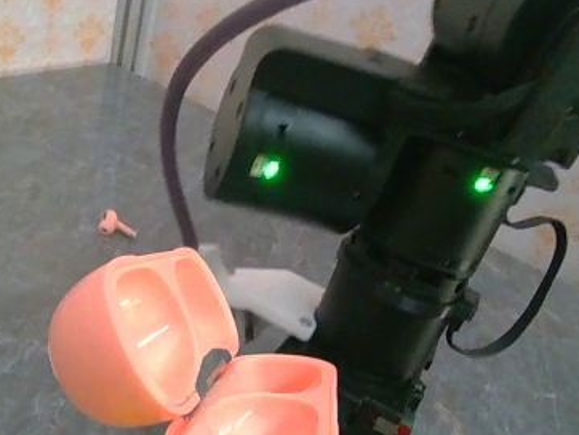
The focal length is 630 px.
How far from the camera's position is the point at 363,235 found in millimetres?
277

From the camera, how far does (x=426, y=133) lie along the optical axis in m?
0.244

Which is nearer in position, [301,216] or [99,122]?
[301,216]

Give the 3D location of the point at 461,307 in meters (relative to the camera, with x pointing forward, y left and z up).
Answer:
(0.279, -0.075, -0.040)

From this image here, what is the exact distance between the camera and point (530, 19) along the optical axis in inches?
8.59

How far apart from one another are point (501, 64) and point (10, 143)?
51.0 cm

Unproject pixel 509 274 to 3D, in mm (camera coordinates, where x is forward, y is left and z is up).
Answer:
(671, -227, -60)

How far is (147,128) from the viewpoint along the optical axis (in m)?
0.731

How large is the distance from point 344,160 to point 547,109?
0.070 metres

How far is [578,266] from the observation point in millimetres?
736

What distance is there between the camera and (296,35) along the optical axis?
9.40 inches

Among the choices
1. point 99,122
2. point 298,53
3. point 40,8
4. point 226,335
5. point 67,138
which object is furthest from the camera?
point 40,8

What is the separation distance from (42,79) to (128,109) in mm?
118

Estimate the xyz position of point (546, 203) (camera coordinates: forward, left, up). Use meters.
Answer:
(0.733, -0.286, 0.014)

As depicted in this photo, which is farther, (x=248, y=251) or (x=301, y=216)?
(x=248, y=251)

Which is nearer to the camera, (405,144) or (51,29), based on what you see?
(405,144)

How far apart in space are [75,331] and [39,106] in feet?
2.270

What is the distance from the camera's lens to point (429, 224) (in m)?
0.257

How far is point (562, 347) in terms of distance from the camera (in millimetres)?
571

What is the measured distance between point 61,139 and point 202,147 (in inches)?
6.25

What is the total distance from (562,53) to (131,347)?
19.0 centimetres

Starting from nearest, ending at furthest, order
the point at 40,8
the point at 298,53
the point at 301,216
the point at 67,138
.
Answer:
the point at 298,53, the point at 301,216, the point at 67,138, the point at 40,8

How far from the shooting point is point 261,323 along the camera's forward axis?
1.000 feet
